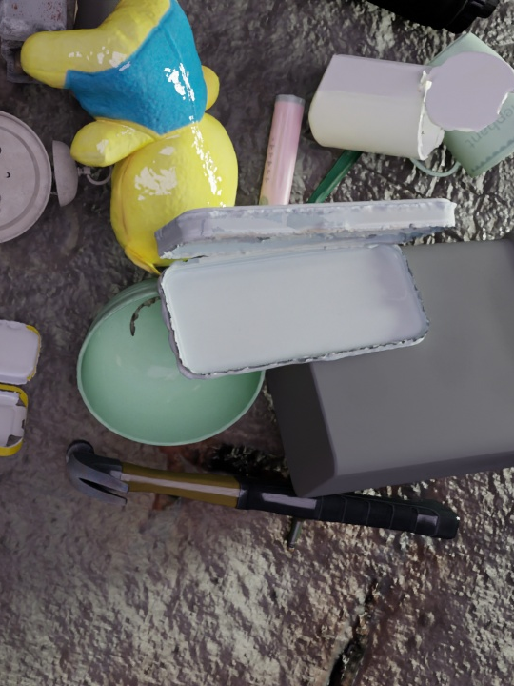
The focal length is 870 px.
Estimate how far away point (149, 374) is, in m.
0.679
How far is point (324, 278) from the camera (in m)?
0.574
